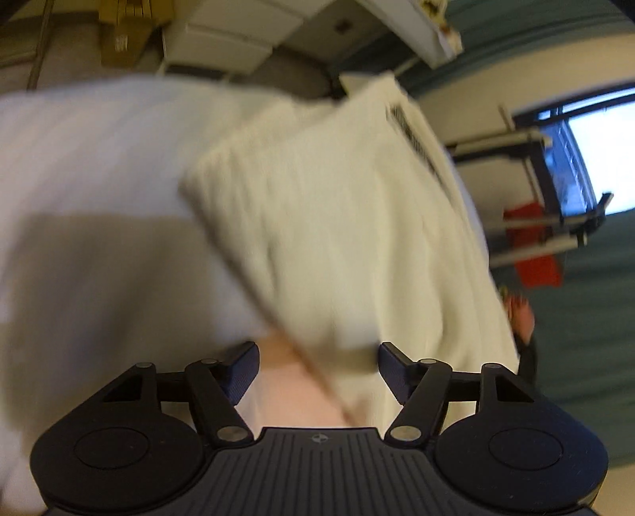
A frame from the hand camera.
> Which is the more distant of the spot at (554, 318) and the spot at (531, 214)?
spot at (554, 318)
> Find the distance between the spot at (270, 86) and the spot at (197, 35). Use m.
0.62
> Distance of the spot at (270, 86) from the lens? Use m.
1.22
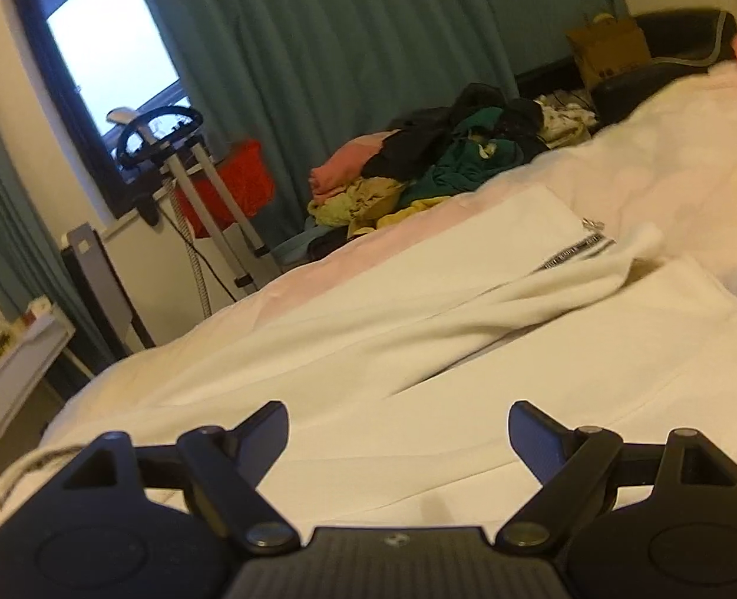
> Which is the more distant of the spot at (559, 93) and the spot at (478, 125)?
spot at (559, 93)
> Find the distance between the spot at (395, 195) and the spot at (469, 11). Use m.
0.80
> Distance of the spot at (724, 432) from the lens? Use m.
0.20
